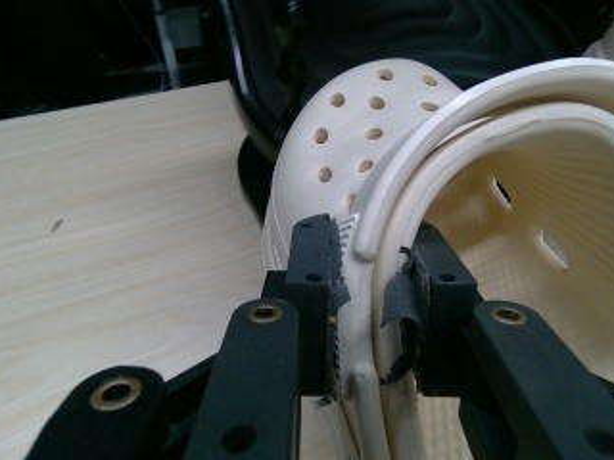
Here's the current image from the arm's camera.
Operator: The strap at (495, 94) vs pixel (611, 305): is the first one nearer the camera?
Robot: Yes.
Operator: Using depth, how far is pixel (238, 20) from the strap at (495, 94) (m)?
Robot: 0.211m or so.
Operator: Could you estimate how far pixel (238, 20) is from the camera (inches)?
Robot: About 10.1in.
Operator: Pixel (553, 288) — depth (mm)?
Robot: 163mm or so.
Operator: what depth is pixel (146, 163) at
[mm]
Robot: Pixel (146, 163) sits about 420mm away.
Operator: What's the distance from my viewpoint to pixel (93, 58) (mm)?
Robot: The camera is 1568mm from pixel (93, 58).
